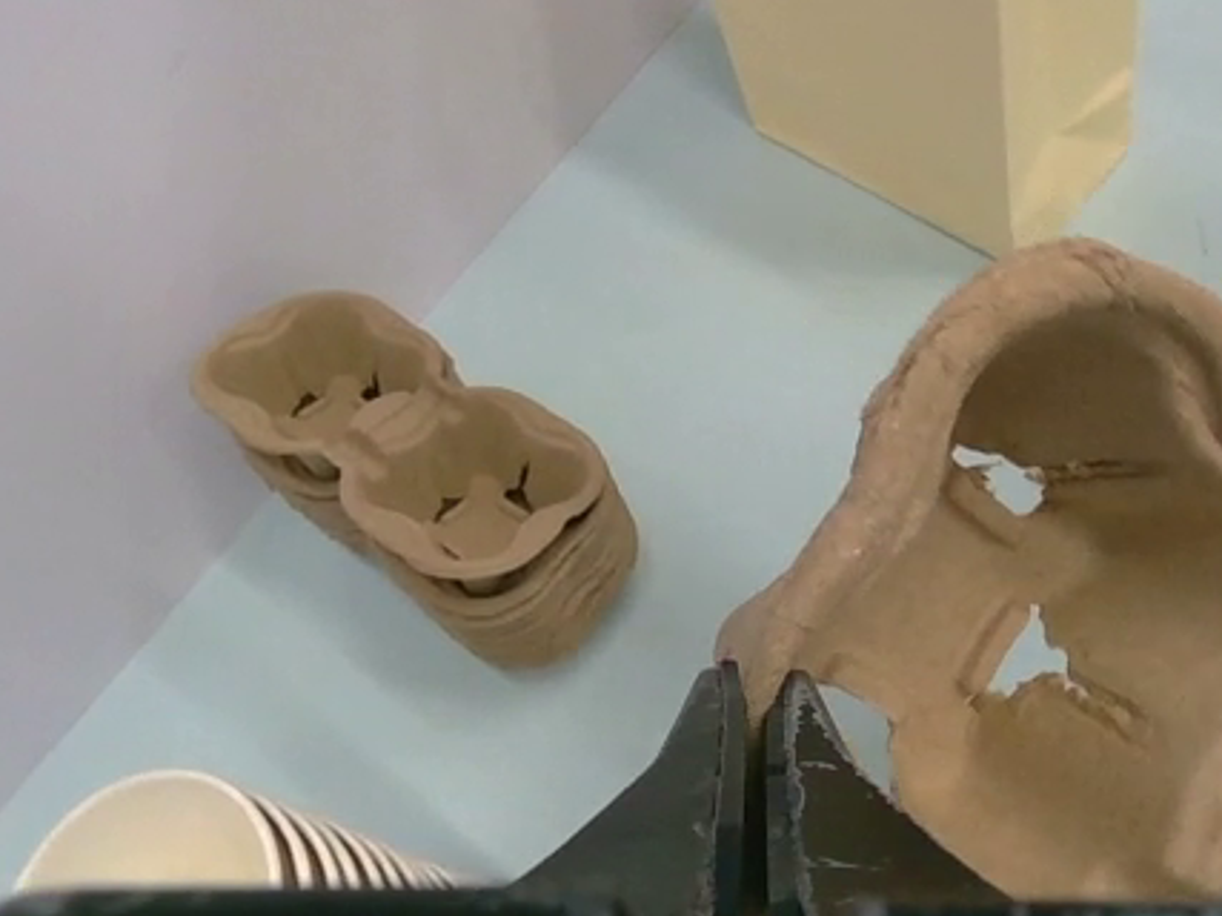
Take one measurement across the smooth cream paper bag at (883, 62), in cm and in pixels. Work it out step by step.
Physical span ≈ 23.2 cm
Endpoints: (731, 62), (1134, 62)
Span in the image = 1134 − 731 = 403 px
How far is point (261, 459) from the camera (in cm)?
54.8
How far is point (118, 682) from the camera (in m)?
0.66
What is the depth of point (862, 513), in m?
0.13
